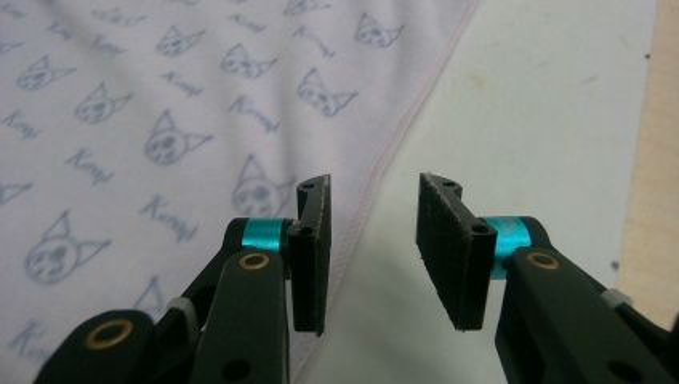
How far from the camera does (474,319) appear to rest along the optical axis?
0.239 ft

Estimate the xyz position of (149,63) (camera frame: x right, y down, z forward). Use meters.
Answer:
(-0.108, -0.074, 0.198)

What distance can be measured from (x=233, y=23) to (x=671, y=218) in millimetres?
237

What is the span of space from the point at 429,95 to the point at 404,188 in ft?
0.185

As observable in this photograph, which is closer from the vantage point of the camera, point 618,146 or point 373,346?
point 373,346

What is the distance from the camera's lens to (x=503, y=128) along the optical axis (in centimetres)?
15.4

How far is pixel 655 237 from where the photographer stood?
12.3 centimetres

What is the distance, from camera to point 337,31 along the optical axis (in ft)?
0.667

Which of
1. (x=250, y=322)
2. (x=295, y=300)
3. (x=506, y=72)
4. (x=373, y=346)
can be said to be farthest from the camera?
(x=506, y=72)

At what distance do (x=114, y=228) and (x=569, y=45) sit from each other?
0.237 m

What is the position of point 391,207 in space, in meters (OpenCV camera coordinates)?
(0.021, 0.006, 0.136)

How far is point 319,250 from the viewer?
0.242 feet

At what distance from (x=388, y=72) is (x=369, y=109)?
2.8 cm

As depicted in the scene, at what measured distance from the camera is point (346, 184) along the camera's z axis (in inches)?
5.63

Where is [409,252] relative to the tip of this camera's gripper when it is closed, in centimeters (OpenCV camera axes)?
(1.7, 1.3, 1.3)

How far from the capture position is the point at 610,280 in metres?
0.115

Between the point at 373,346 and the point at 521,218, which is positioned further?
the point at 373,346

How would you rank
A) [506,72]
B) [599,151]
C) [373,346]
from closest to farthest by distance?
[373,346] < [599,151] < [506,72]

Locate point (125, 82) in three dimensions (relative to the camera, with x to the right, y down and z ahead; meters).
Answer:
(-0.117, -0.061, 0.189)

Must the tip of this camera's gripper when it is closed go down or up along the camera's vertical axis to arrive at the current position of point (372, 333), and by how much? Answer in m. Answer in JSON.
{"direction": "down", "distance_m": 0.037}

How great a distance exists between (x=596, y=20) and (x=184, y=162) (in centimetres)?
23.3

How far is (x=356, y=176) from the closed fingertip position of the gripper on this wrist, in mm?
36

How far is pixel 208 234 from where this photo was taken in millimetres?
135

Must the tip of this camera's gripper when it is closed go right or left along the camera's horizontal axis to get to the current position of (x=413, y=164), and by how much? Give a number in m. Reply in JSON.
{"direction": "right", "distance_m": 0.023}

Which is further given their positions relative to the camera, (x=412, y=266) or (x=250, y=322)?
(x=412, y=266)

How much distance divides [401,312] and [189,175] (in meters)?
0.104

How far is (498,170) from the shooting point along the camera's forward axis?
0.142 metres
